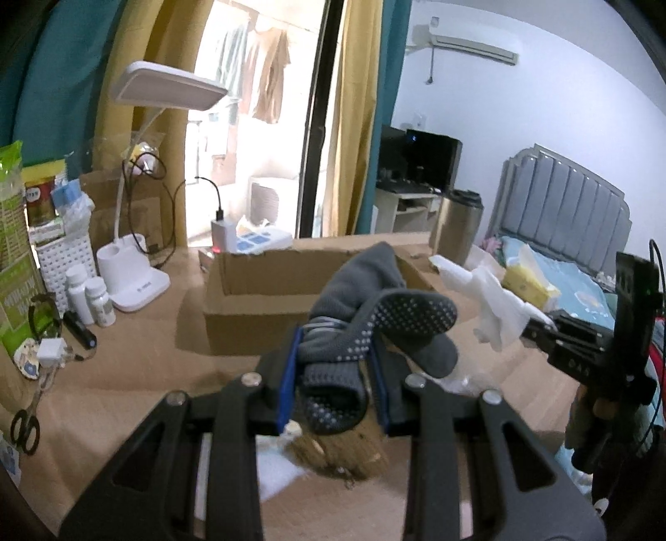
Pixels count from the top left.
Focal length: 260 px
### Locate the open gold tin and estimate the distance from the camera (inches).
This image doesn't seem to have an open gold tin in it.

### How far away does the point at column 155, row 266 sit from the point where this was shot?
14.5 inches

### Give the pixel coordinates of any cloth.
column 491, row 295

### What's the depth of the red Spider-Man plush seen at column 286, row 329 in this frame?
I don't see the red Spider-Man plush anywhere in the frame.

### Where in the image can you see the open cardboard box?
column 258, row 287

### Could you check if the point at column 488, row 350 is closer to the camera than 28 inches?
yes

